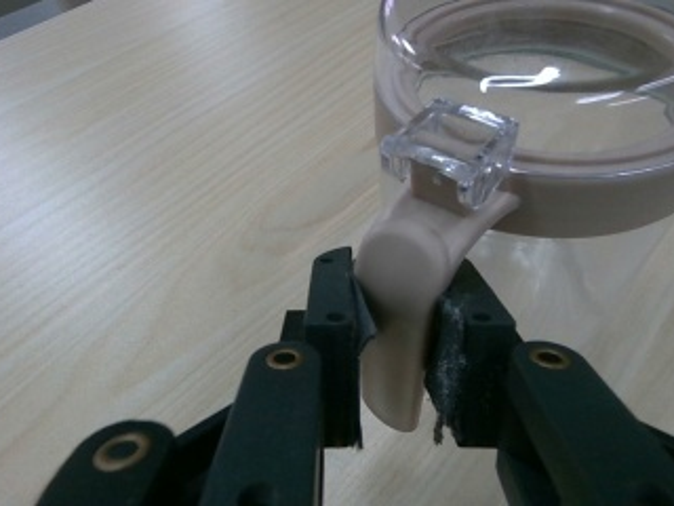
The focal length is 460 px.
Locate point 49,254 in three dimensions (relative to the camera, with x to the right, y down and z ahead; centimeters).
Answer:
(-13.3, 0.0, 21.4)

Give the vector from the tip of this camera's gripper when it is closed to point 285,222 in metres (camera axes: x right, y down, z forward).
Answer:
(-0.037, -0.021, 0.096)

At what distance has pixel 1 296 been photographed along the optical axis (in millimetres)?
202

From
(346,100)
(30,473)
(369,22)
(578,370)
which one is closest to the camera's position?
(578,370)

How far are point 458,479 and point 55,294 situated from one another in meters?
0.18

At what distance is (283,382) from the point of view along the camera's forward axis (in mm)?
65

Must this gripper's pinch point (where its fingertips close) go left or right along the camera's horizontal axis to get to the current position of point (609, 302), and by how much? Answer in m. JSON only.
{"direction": "right", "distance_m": 0.087}

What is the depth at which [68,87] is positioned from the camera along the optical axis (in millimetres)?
311

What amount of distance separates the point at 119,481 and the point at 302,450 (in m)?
0.02

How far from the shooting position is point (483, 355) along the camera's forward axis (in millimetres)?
74

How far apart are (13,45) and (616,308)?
44.7 centimetres

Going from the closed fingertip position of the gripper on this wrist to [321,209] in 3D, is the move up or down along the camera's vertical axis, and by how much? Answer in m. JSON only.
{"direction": "up", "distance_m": 0.027}

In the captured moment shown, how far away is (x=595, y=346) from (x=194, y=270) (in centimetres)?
15.8

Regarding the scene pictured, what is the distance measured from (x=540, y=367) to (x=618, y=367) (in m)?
0.11

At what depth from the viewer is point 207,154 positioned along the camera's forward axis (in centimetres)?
24.7

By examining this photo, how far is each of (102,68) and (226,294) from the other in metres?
0.23

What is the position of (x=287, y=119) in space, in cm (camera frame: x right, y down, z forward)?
(-2.8, -7.5, 25.9)

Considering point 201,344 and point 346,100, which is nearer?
point 201,344

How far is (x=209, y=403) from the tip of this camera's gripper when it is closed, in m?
0.09

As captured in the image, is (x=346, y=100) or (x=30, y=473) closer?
(x=30, y=473)

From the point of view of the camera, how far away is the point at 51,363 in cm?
17.7

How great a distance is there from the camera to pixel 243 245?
203 mm

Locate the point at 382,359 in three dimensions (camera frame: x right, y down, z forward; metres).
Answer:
(0.009, 0.021, 0.090)

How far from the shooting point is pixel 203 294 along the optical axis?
18.9 cm

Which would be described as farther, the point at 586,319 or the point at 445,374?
the point at 586,319

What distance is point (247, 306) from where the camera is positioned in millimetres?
183

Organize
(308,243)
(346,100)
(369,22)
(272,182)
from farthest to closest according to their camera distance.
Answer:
(369,22)
(346,100)
(272,182)
(308,243)
